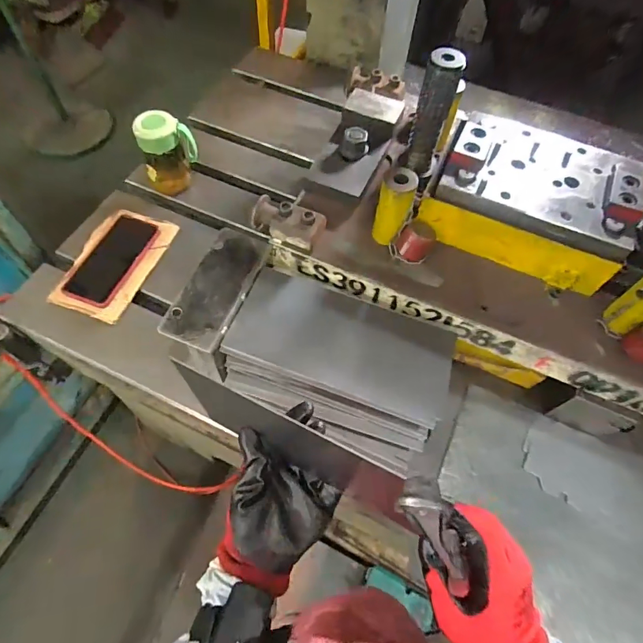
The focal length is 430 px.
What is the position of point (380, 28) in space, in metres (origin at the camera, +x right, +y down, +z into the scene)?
(0.117, -0.587, 0.866)

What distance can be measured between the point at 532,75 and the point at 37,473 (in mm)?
2409

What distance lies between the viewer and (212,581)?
0.370 meters

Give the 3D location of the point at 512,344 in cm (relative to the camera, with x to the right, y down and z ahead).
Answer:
(22.7, 2.7, 51.1)

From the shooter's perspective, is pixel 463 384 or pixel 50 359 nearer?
pixel 463 384

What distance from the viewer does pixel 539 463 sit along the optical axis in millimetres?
562

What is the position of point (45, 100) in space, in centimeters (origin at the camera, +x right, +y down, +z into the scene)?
(-139.9, -112.2, 218.8)

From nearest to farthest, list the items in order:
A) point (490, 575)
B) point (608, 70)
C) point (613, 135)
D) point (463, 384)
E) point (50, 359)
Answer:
1. point (490, 575)
2. point (463, 384)
3. point (50, 359)
4. point (613, 135)
5. point (608, 70)

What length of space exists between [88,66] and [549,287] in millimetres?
2559

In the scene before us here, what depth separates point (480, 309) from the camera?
538 mm

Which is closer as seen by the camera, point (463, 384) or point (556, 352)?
point (556, 352)

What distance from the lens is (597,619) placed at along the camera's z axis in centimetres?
48.6

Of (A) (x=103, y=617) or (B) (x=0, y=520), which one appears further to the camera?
(A) (x=103, y=617)

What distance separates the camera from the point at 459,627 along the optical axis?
12.30 inches

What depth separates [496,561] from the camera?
29.9cm

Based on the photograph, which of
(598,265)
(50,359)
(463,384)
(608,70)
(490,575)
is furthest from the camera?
(608,70)

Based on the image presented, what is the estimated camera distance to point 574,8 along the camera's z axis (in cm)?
158.7

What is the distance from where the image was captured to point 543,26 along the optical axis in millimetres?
1734

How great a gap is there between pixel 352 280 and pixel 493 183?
0.201 metres

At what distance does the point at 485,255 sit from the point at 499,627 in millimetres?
404

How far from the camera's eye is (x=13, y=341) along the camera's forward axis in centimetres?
64.5

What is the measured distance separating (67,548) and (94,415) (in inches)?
20.04

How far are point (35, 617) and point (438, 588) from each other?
1728mm
